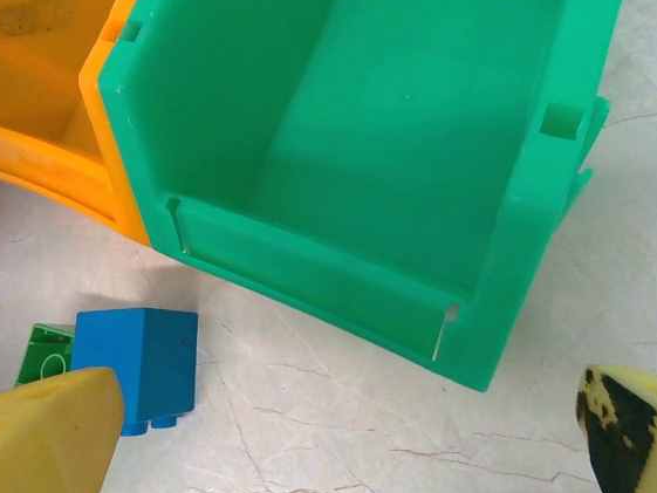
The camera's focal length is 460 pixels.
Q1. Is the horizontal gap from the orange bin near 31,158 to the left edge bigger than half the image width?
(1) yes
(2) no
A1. (2)

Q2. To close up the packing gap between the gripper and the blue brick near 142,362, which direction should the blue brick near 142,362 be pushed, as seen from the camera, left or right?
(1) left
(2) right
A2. (2)

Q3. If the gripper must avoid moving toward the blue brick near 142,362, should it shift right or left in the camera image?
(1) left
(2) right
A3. (2)

